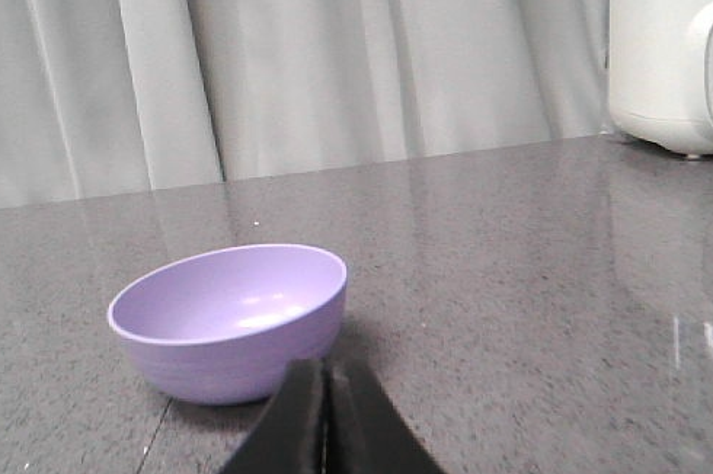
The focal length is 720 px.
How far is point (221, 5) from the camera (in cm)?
87.8
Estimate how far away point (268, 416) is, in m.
0.095
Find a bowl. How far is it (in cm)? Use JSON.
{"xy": [211, 326], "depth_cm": 44.8}
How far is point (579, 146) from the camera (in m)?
0.843
